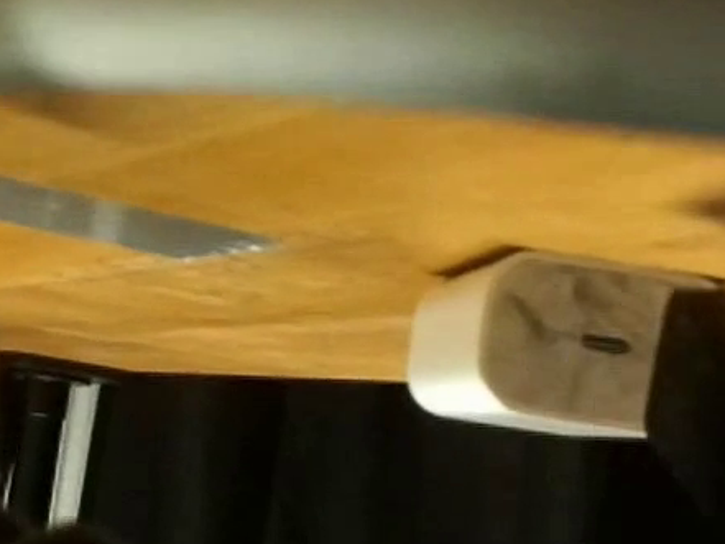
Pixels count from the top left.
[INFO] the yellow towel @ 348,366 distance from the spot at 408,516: no yellow towel visible
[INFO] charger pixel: 528,339
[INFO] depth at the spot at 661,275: 8.4 in
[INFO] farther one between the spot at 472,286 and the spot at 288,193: the spot at 472,286
